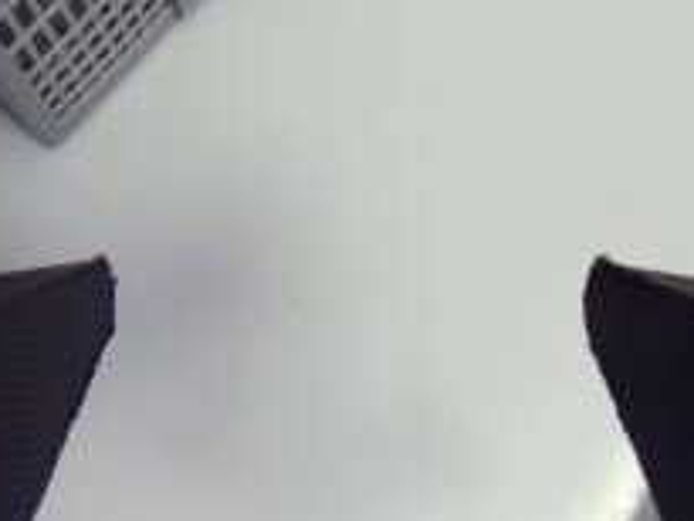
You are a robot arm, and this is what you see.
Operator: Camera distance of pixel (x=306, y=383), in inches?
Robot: 9.1 in
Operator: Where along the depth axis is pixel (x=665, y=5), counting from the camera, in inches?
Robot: 10.2 in
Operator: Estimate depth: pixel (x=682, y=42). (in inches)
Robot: 10.1 in
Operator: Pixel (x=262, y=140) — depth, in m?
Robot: 0.245 m
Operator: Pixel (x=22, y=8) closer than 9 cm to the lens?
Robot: no
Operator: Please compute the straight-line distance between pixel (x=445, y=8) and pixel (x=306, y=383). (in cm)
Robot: 13.5 cm
